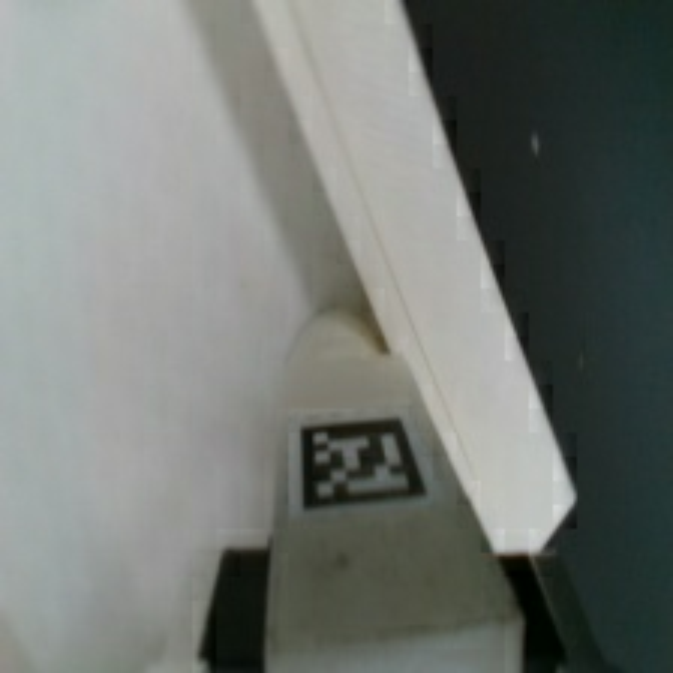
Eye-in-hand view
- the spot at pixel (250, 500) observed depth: 14.6 centimeters.
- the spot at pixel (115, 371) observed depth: 13.8 centimeters.
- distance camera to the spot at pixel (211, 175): 13.3 centimeters.
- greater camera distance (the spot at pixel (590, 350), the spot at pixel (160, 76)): The spot at pixel (590, 350).
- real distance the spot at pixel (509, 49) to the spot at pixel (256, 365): 9.0 centimeters.
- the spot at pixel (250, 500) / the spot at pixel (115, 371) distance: 4.5 centimeters.
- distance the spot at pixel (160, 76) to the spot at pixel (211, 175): 1.9 centimeters.
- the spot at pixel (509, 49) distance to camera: 13.9 centimeters.
